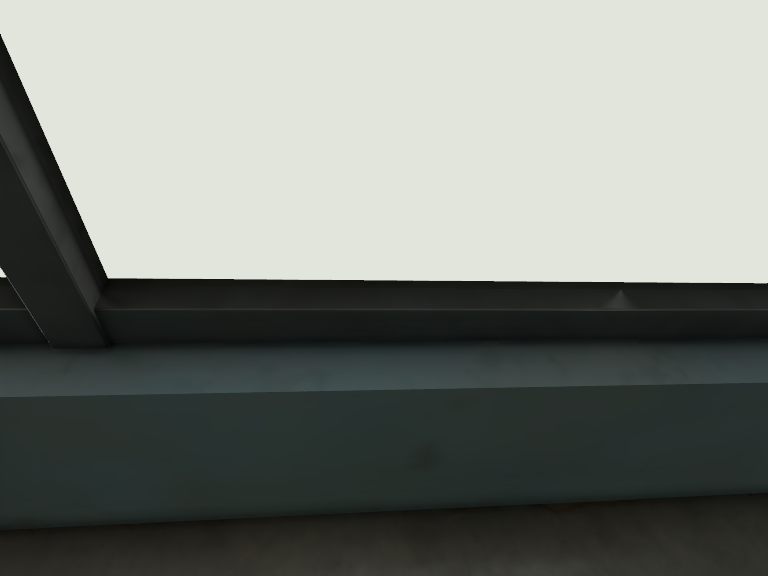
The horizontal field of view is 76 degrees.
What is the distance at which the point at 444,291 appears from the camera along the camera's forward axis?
391 millimetres

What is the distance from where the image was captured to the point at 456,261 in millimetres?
390

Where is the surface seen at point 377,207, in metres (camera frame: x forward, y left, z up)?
(0.346, 0.005, 0.057)

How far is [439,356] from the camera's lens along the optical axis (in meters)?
0.396

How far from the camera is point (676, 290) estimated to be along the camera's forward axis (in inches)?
16.42

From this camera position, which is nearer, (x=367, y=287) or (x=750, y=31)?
(x=750, y=31)

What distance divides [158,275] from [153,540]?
1.017 ft

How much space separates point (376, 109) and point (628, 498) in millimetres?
546

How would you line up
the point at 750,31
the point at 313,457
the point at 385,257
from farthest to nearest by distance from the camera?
the point at 313,457, the point at 385,257, the point at 750,31

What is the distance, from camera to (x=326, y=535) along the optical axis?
0.527 metres

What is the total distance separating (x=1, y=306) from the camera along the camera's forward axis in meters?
0.342

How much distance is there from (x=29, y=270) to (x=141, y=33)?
0.166 meters

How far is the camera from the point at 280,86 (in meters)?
0.279

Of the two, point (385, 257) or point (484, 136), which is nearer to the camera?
point (484, 136)

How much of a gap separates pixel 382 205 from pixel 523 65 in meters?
0.124

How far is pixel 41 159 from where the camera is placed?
28.3cm

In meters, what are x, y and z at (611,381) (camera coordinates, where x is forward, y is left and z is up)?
(0.394, -0.183, -0.075)

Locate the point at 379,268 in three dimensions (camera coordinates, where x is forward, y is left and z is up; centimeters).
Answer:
(38.9, 0.4, 1.5)

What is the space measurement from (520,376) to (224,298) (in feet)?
0.777

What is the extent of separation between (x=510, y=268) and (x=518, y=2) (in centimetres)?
19.9

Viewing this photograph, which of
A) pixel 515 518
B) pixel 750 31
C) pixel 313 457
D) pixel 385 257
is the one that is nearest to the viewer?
pixel 750 31

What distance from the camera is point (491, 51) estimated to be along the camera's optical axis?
27.4 cm

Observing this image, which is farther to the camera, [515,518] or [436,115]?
[515,518]
